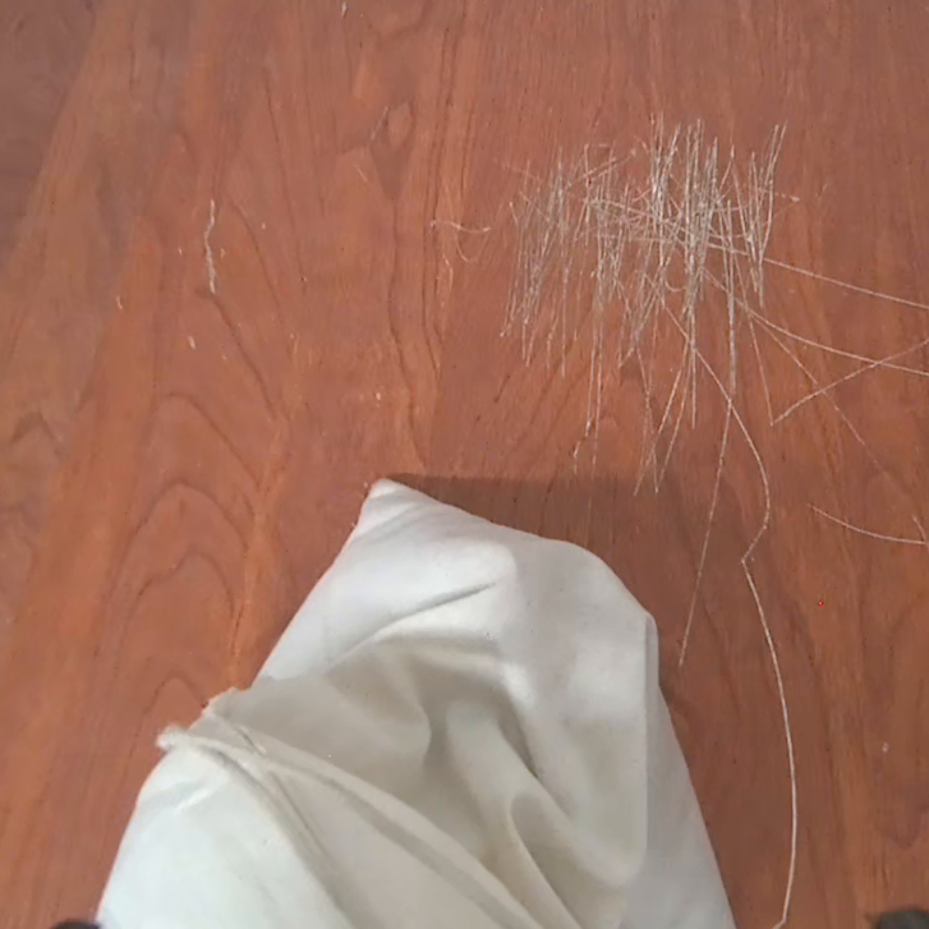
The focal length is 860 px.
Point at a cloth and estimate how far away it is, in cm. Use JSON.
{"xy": [414, 898], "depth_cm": 18.6}
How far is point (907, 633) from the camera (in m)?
0.301
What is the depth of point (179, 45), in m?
0.471
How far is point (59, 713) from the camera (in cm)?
31.2
